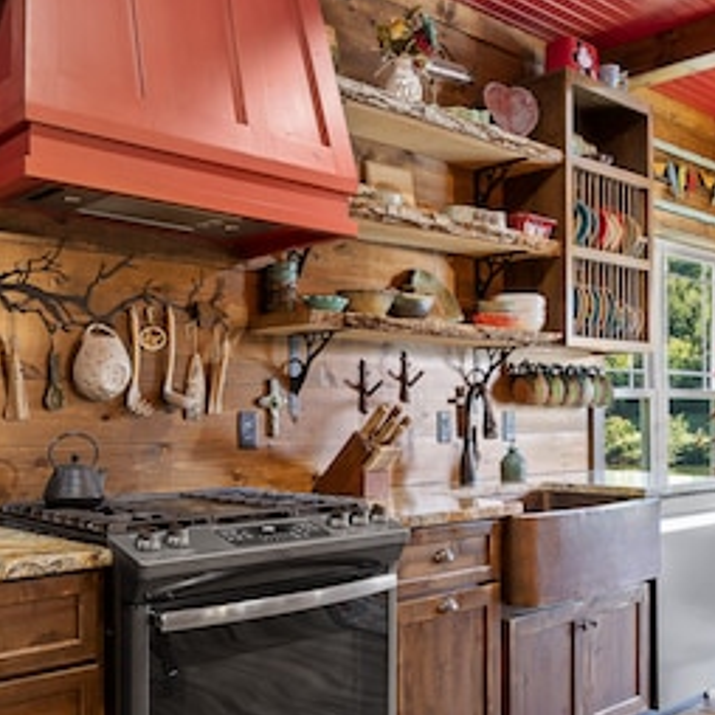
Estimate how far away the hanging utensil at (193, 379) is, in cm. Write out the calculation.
Endpoints: (196, 324), (188, 420)
True size ≈ 28.5 cm
Size in pixels = √((196 − 188)² + (420 − 324)²) = 96 px
Focal length ≈ 950 px
Depth = focal length × true size / size in pixels = 950 × 28.5 / 96 = 282.0 cm
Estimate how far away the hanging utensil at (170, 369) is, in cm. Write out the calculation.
Endpoints: (168, 305), (179, 410)
True size ≈ 30.6 cm
Size in pixels = √((179 − 168)² + (410 − 305)²) = 106 px
Depth = focal length × true size / size in pixels = 950 × 30.6 / 106 = 274.2 cm
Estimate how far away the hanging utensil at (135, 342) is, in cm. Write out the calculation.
Endpoints: (130, 306), (143, 416)
True size ≈ 31.3 cm
Size in pixels = √((143 − 130)² + (416 − 306)²) = 111 px
Depth = focal length × true size / size in pixels = 950 × 31.3 / 111 = 267.9 cm
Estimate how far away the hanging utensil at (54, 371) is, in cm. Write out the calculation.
Endpoints: (54, 331), (53, 411)
True size ≈ 21.4 cm
Size in pixels = √((54 − 53)² + (411 − 331)²) = 80 px
Depth = focal length × true size / size in pixels = 950 × 21.4 / 80 = 254.1 cm
